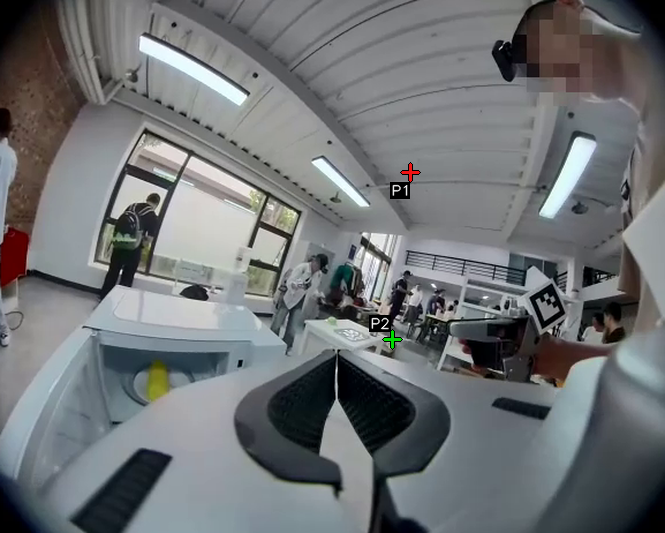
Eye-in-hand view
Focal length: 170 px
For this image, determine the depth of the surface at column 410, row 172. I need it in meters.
2.11 metres
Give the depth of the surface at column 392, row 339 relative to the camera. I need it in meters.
3.54 metres
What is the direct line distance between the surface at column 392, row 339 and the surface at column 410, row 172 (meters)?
3.25 metres
